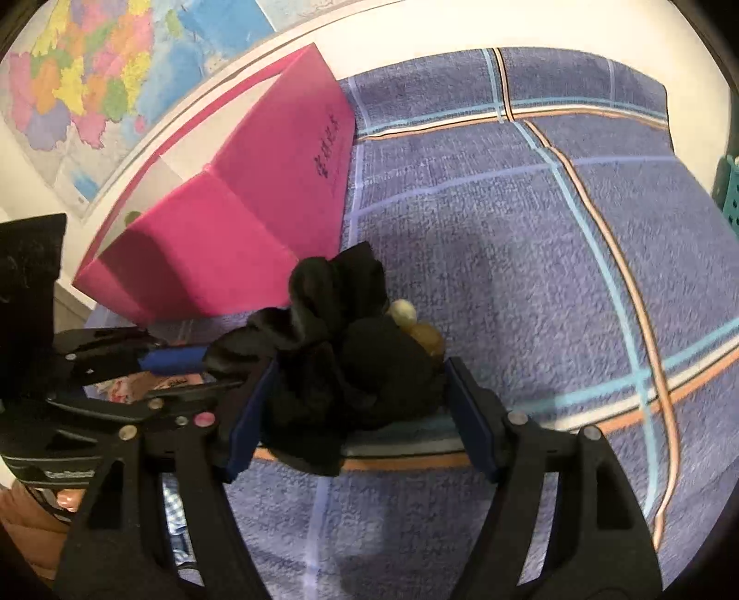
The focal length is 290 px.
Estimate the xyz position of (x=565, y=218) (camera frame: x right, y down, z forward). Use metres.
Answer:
(0.120, -0.043, 0.132)

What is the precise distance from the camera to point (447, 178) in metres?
0.18

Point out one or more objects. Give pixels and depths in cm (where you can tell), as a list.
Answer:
- crumpled black cloth (333, 323)
- blue checked towel (530, 230): 13.8 cm

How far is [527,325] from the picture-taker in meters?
0.12

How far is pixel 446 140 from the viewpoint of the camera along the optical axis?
210 millimetres

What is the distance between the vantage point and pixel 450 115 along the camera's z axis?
0.26 metres

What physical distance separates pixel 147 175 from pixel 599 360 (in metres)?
0.50

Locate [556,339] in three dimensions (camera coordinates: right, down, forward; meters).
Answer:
(0.090, 0.021, 0.107)

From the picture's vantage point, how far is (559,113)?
0.734 ft

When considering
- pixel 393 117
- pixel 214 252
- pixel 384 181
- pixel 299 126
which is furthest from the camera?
pixel 393 117

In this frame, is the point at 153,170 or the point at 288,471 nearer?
the point at 288,471

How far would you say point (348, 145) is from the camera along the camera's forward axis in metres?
0.24

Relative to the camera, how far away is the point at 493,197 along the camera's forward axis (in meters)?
0.16

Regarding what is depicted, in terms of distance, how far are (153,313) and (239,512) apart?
19.6 centimetres

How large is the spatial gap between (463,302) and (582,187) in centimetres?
12.1

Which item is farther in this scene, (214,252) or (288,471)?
(214,252)

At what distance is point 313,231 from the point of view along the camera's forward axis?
0.519 feet

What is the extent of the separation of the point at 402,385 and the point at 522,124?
0.24 meters
